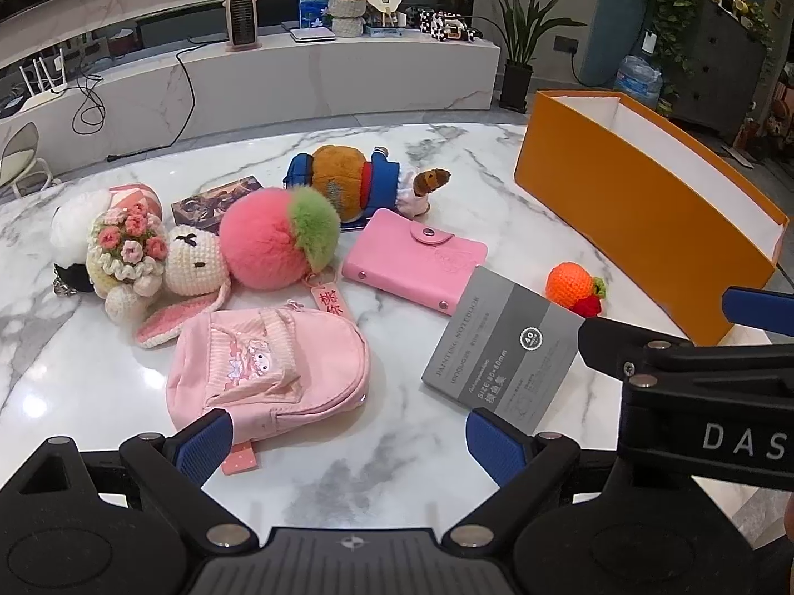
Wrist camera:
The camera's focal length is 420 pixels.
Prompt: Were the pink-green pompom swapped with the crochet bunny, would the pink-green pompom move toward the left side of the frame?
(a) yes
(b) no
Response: a

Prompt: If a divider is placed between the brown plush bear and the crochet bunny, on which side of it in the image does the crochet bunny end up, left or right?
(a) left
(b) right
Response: a

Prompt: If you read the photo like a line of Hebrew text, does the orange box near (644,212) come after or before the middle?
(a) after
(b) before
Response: b

